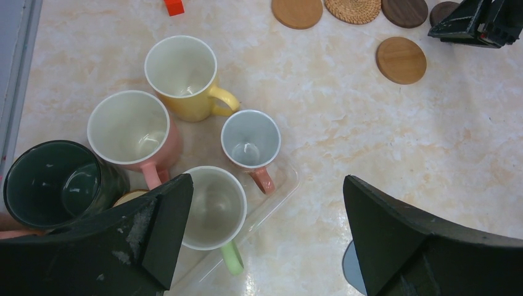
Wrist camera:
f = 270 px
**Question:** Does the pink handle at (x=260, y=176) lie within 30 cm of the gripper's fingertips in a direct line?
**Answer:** Yes.

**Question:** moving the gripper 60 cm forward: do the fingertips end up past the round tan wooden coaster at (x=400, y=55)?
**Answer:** Yes.

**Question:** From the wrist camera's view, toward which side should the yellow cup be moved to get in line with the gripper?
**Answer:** right

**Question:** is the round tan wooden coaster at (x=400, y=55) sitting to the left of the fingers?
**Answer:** No.

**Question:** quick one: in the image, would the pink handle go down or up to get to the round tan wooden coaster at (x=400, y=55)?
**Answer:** up

